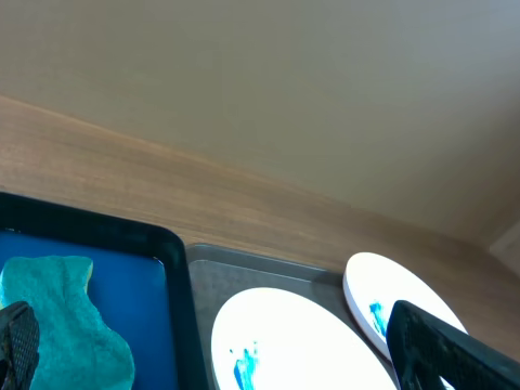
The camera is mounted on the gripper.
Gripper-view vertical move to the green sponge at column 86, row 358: down
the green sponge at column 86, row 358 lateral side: left
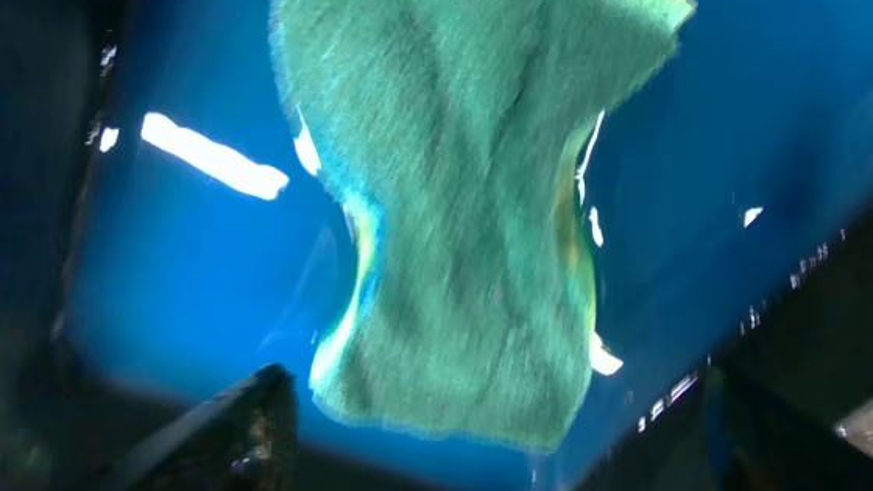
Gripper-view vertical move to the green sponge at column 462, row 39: up
